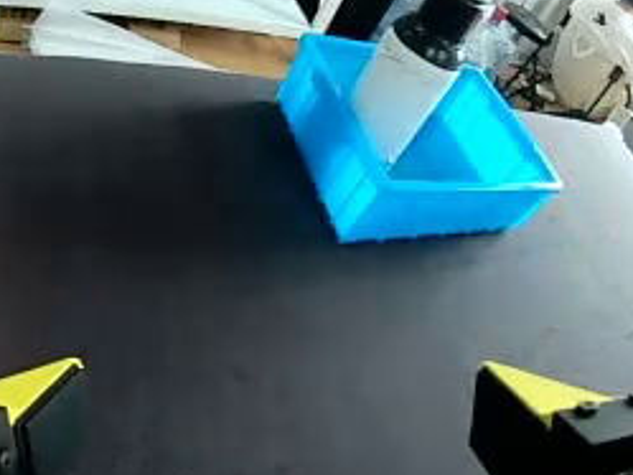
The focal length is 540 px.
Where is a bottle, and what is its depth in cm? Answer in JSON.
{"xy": [415, 62], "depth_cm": 36.6}
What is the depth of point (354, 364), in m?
0.328
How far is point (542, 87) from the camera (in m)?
2.082
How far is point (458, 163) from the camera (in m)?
0.531
